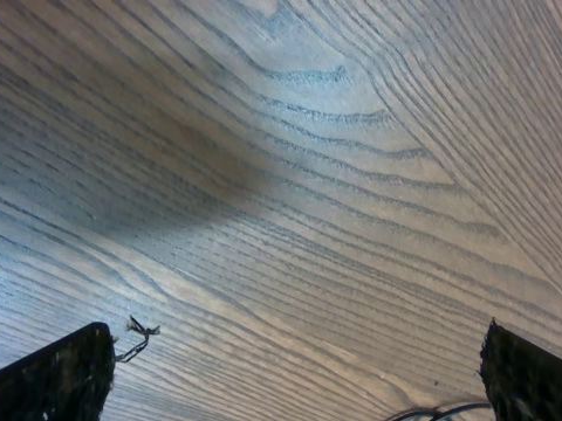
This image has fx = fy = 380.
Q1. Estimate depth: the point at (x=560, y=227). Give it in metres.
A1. Somewhere near 0.244 metres.

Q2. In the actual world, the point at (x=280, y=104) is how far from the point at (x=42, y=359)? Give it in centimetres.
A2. I get 12.7 centimetres.

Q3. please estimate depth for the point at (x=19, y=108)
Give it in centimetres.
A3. 14.4 centimetres.

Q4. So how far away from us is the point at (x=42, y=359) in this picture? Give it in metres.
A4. Close to 0.074 metres.

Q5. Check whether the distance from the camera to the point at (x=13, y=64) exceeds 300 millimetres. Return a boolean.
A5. false

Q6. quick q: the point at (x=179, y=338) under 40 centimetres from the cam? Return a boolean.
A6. true

